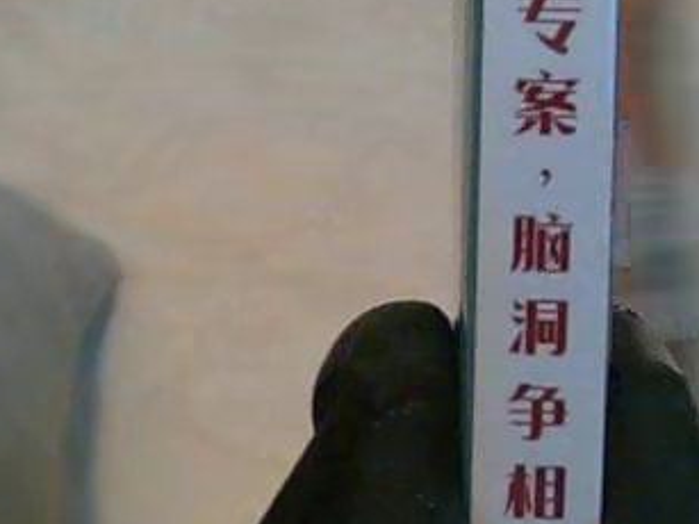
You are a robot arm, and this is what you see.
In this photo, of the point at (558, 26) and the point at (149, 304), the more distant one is the point at (149, 304).
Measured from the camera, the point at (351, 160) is 472 mm away.
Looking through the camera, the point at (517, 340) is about 65 mm away.
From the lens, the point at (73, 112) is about 542 mm away.
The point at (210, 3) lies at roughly 620 mm from the camera.
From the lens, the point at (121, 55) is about 584 mm away.
